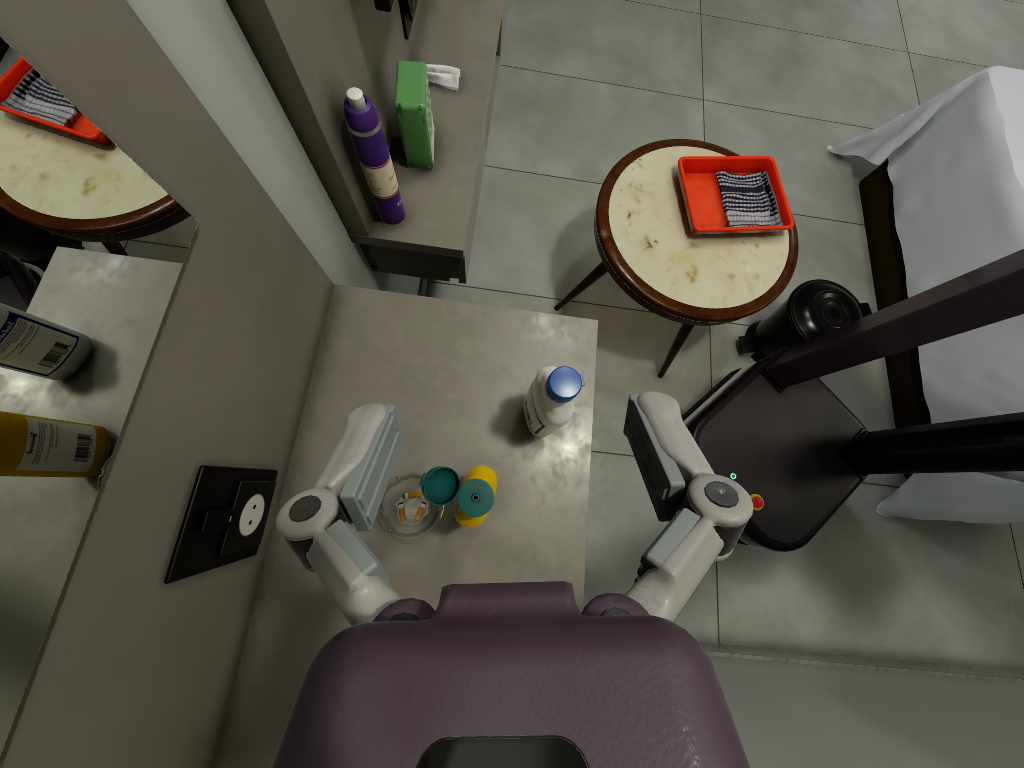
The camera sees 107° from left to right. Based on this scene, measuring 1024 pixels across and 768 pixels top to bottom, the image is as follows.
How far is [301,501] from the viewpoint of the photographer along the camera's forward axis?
8.7cm

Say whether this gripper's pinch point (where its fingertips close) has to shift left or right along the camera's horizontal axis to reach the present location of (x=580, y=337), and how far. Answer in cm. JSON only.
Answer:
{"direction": "right", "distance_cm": 12.4}

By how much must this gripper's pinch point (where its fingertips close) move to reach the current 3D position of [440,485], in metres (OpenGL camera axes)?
(-0.078, -0.101, -0.297)

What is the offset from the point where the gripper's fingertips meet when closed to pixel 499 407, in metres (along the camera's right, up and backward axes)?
(-0.021, -0.030, -0.526)

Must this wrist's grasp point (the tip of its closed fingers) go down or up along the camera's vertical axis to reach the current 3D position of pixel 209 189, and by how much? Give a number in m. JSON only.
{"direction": "up", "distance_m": 0.199}

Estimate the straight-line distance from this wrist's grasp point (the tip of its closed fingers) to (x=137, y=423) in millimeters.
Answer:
380

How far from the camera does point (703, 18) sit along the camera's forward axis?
81.13 inches

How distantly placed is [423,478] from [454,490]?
43 millimetres

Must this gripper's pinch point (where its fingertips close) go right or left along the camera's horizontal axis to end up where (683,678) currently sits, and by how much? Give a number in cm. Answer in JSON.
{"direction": "right", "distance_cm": 2.1}

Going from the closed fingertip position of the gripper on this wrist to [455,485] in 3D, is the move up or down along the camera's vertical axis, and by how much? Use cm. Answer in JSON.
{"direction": "down", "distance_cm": 10.3}

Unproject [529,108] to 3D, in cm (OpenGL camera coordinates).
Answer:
(8.2, 129.8, -180.5)

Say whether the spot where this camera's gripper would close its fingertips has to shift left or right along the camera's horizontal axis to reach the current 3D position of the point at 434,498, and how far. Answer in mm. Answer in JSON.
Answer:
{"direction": "left", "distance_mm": 83}

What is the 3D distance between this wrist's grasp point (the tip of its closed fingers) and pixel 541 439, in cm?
52.8

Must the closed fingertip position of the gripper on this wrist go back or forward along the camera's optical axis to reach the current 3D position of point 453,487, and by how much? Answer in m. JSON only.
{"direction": "forward", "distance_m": 0.305}

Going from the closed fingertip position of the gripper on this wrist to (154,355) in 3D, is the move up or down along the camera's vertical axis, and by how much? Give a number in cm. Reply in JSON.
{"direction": "up", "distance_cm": 3.5}

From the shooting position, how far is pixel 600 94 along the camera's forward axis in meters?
1.86

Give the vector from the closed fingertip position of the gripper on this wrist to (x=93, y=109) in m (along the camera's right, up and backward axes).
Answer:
(-0.287, 0.198, -0.143)

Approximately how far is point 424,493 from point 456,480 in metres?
0.04

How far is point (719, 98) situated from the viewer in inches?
75.79

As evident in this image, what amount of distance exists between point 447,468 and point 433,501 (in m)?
0.04
